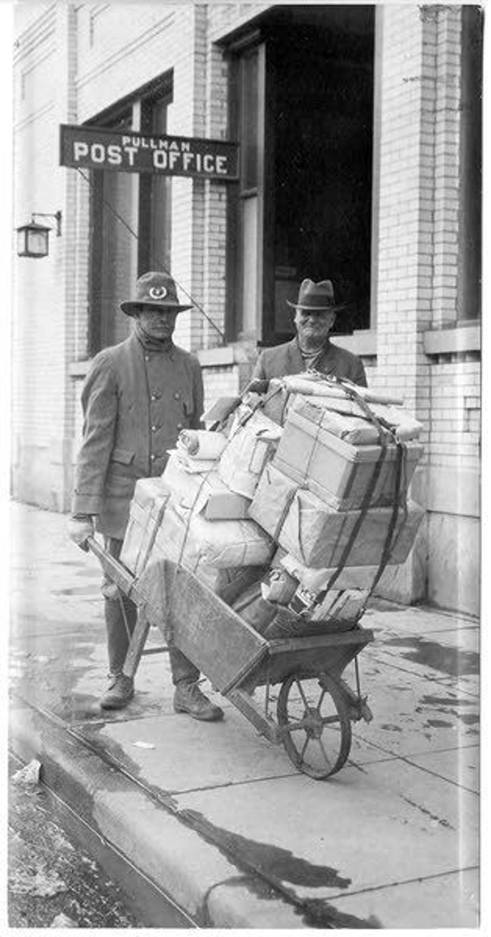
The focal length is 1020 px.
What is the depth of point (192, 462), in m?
4.227
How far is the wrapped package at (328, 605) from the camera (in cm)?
382.4
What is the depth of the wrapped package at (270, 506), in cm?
382.2
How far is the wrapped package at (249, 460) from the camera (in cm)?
400.0
